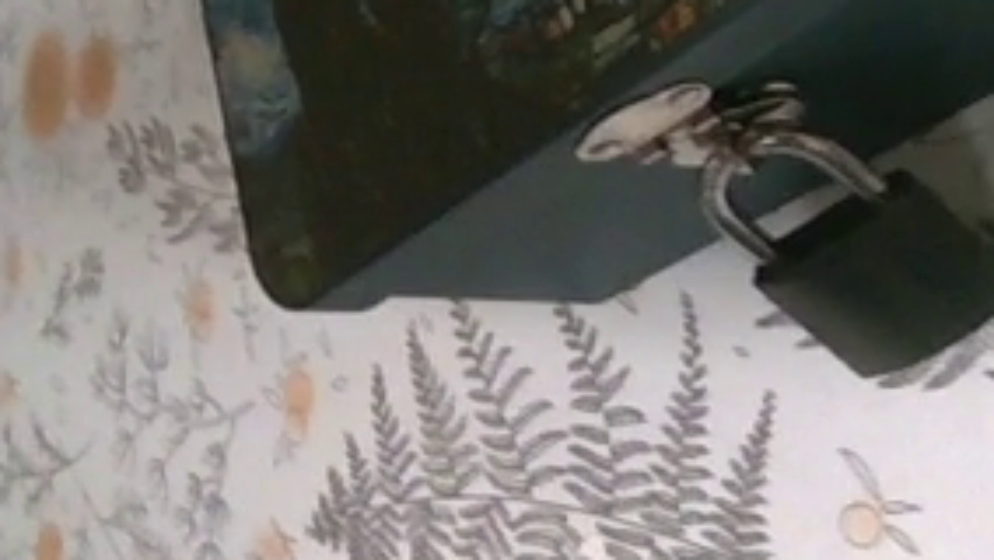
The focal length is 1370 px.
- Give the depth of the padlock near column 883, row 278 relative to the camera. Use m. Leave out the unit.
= 0.211
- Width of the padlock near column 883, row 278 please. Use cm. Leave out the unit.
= 3.0
